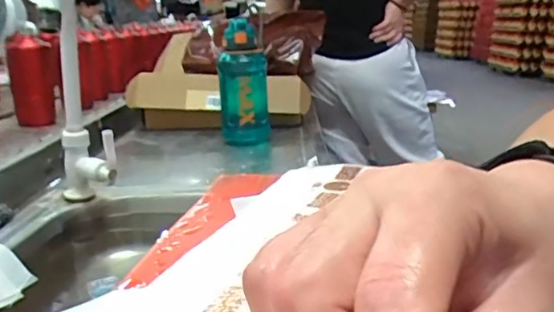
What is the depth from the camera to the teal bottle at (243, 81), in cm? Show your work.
Edge pixels: (239, 17), (245, 145)
Physical span parallel to the image plane ≈ 24.8 cm
Span in the image = sqrt((245 - 239)^2 + (145 - 17)^2) = 128 px
Focal length ≈ 560 px
Distance = focal length * physical span / span in the image = 560 * 24.8 / 128 = 108.5 cm
